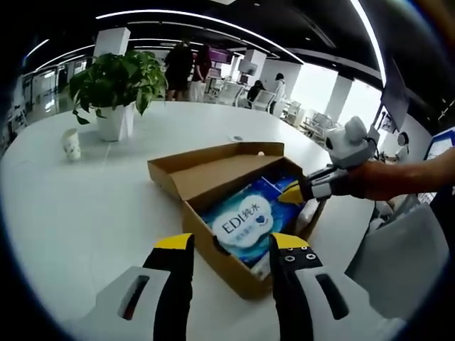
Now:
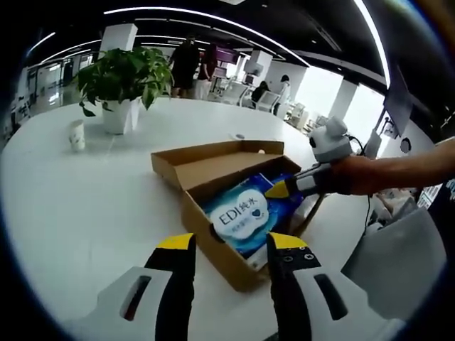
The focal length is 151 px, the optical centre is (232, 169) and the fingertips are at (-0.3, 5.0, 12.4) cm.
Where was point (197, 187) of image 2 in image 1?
[197, 196]
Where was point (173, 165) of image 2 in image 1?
[169, 172]
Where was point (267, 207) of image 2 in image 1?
[271, 213]
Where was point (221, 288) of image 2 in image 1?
[227, 297]
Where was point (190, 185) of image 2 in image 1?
[189, 195]
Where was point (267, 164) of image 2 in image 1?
[268, 167]
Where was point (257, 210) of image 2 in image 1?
[261, 216]
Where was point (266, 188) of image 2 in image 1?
[274, 194]
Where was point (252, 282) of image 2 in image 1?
[258, 291]
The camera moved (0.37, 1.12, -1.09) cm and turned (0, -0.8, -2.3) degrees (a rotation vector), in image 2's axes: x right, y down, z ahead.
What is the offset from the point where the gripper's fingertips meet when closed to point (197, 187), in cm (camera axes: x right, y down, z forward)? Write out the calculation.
In image 1: (197, 196)
Lens distortion: small
Without the rotation = (197, 196) rotated by (0, 0.8, 2.3) degrees = (198, 195)
Disparity in y = 195 - 187 = 8 px, too small to triangulate
Estimated depth ~ 21.9 cm
Right of the camera ~ -5.3 cm
Down from the camera ~ 2.7 cm
Offset = (right, down, depth) - fingertips = (-5.3, 2.7, 21.9) - (-0.3, 5.0, 12.4) = (-5.0, -2.3, 9.5) cm
Is that point where the fingertips would close? no
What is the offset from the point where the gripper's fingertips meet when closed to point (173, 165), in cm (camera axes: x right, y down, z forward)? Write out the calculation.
In image 1: (169, 172)
Lens distortion: small
Without the rotation = (169, 172) rotated by (0, 0.8, 2.3) degrees = (171, 170)
Disparity in y = 170 - 165 = 5 px, too small to triangulate
Estimated depth ~ 33.6 cm
Right of the camera ~ -13.9 cm
Down from the camera ~ -1.0 cm
Offset = (right, down, depth) - fingertips = (-13.9, -1.0, 33.6) - (-0.3, 5.0, 12.4) = (-13.6, -6.0, 21.2) cm
Is that point where the fingertips would close? no
